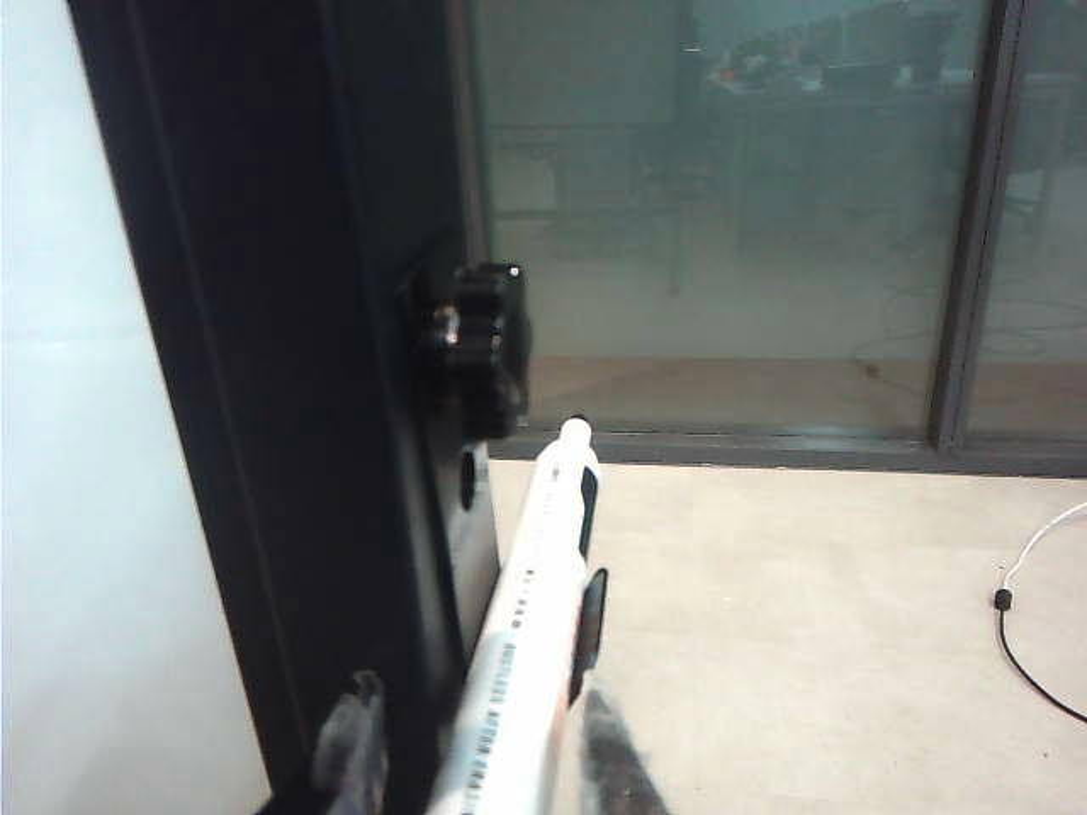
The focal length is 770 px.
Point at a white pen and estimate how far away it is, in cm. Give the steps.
Pixel: (527, 629)
Edges: (490, 611), (601, 644)
Apparent size = sqrt((601 - 490)^2 + (644 - 611)^2) = 116 px
Physical size ≈ 1.8 cm
Depth = focal length * physical size / apparent size = 770 * 1.8 / 116 = 11.9 cm
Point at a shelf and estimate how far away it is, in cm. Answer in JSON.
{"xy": [476, 338], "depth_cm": 9.1}
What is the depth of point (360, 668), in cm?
10.4
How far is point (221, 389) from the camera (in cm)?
8.9
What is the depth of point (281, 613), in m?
0.102
